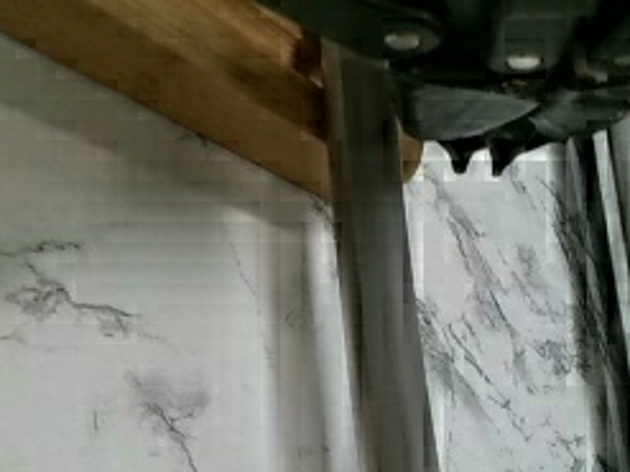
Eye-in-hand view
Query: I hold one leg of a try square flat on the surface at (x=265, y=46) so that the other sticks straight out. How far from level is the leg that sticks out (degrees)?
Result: 89°
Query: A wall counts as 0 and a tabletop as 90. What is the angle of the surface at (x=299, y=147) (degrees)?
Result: 7°
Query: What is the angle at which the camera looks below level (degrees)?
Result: 40°
